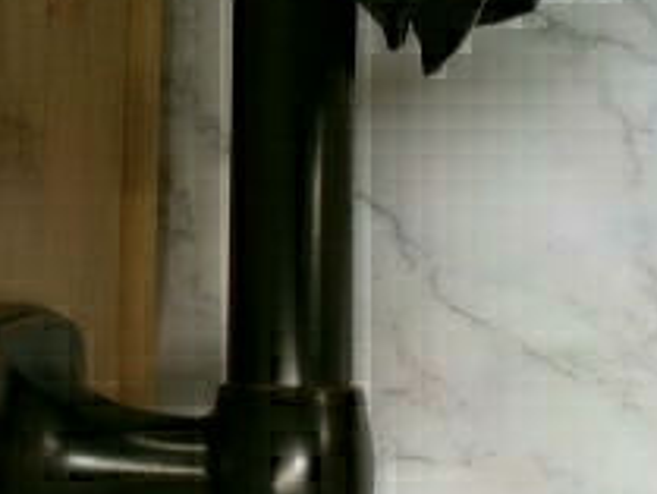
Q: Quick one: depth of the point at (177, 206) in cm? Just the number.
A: 25.1
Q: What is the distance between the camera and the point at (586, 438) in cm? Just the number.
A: 24.1
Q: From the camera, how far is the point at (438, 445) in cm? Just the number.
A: 24.4
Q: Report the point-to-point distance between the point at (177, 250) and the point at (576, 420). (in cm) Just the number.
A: 10.6
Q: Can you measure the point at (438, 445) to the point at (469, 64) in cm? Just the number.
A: 9.5
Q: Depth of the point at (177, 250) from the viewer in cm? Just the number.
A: 25.0
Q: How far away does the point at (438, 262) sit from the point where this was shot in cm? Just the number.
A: 24.7
